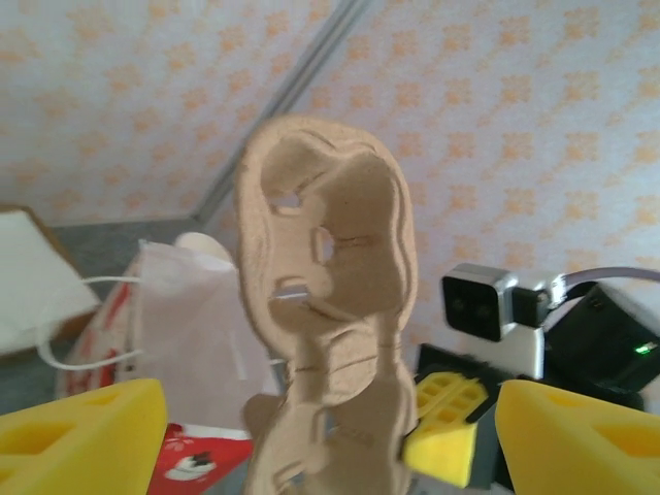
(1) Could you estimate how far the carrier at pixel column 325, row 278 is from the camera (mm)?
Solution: 222 mm
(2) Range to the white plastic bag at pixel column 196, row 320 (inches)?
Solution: 20.9 in
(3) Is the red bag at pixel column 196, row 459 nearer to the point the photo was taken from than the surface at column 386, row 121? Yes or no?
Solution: Yes
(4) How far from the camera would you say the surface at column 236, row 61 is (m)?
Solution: 0.715 m
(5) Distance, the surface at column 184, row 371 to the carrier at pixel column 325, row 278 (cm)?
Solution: 38.7 cm
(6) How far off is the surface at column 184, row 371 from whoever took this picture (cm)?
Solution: 52.9 cm
